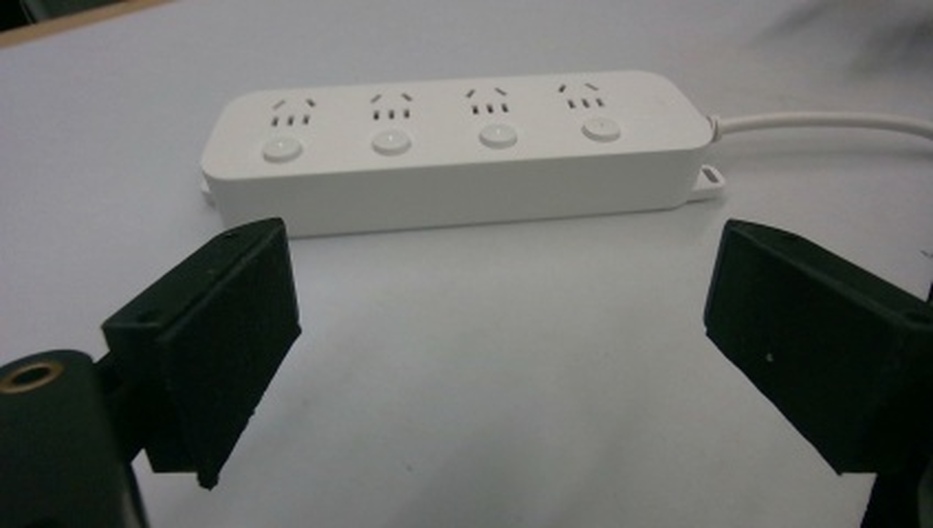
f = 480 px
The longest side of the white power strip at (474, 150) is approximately 196mm.
